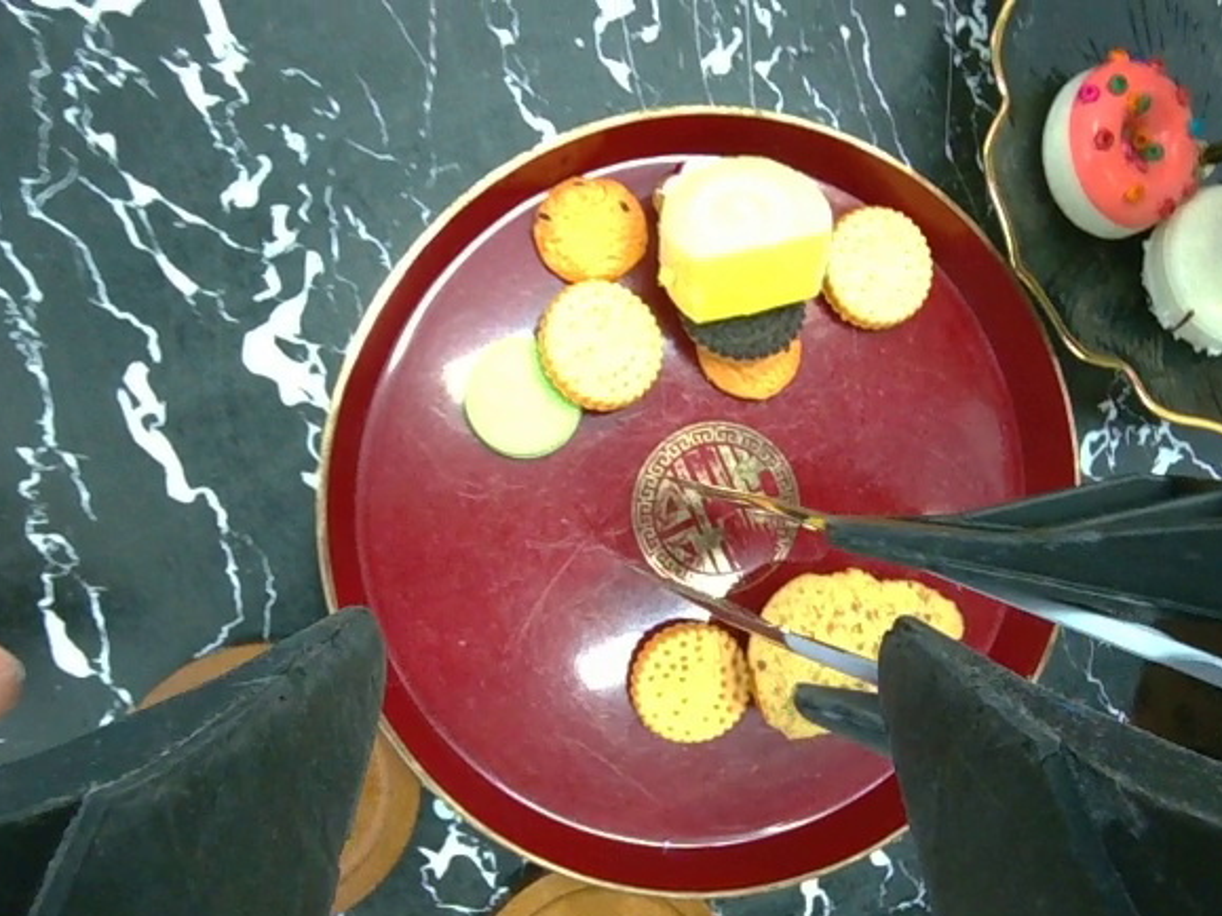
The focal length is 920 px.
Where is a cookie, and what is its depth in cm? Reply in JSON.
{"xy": [587, 216], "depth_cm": 34.4}
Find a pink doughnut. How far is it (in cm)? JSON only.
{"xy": [1121, 146], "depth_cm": 35.7}
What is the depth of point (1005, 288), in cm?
36.9
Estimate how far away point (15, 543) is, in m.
0.320
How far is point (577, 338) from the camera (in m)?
0.334
